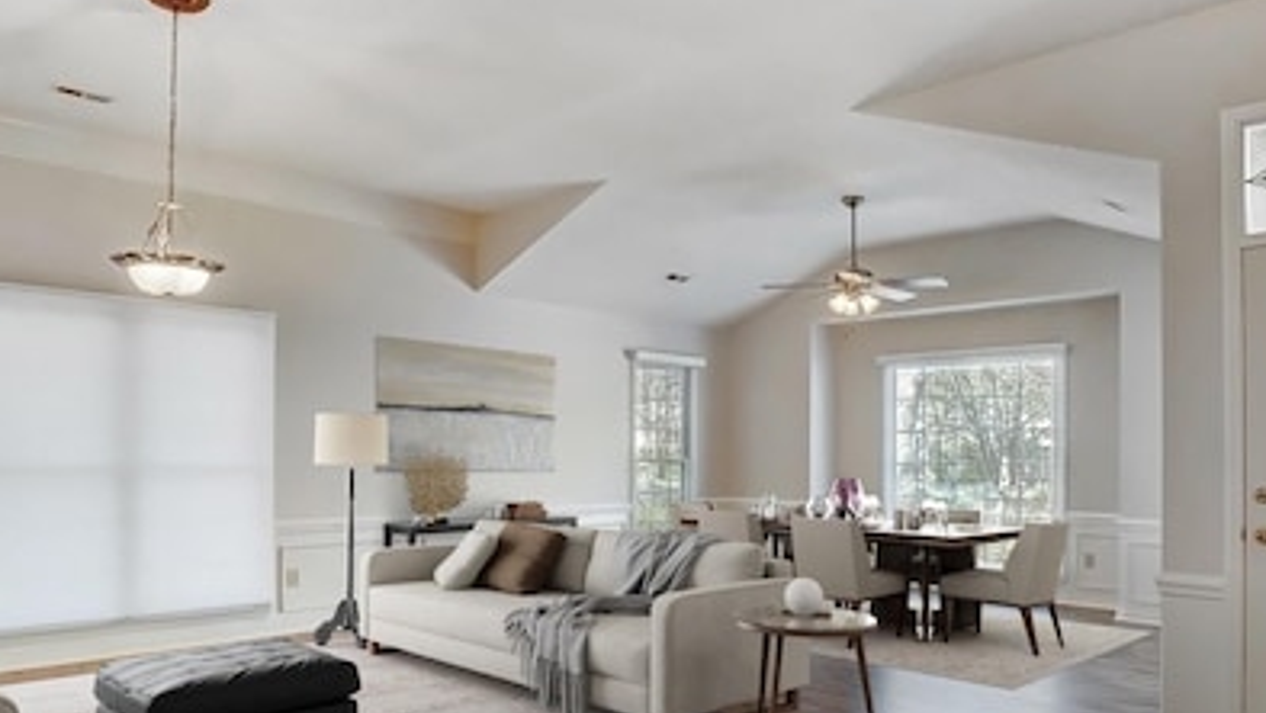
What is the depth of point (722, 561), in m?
4.652
